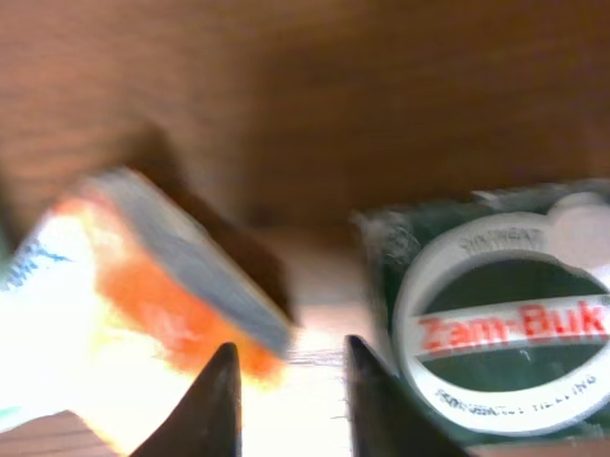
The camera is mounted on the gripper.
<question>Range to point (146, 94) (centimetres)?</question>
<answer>12.3</answer>
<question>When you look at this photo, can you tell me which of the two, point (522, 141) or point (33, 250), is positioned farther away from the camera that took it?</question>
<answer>point (522, 141)</answer>
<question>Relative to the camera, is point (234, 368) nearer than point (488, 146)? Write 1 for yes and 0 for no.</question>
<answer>1</answer>
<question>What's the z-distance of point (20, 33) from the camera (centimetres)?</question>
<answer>12.1</answer>
